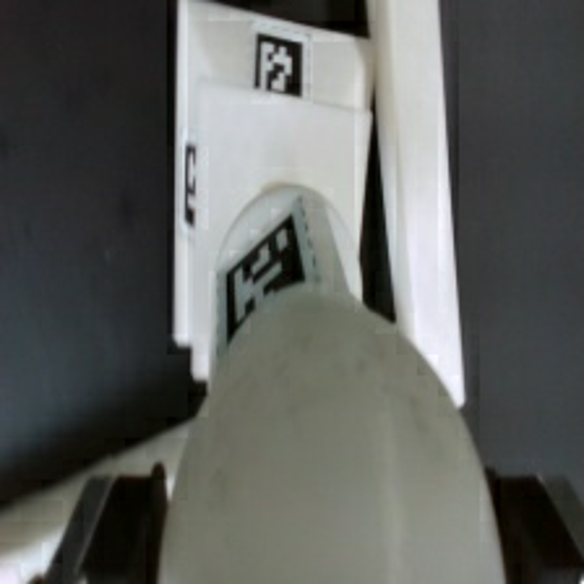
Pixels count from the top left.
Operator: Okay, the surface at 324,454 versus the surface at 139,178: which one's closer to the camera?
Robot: The surface at 324,454
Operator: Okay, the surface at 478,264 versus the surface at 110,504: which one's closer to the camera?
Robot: The surface at 110,504
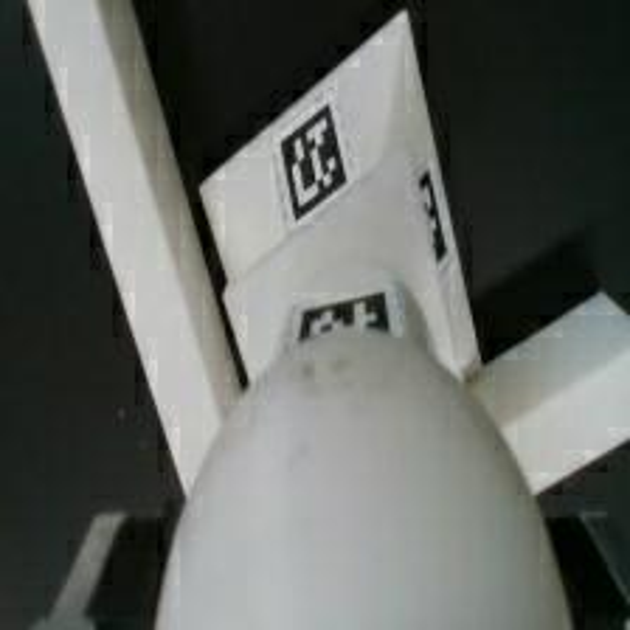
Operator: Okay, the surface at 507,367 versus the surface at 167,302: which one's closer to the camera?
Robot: The surface at 167,302
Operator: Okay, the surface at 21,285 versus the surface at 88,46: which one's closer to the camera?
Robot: The surface at 88,46
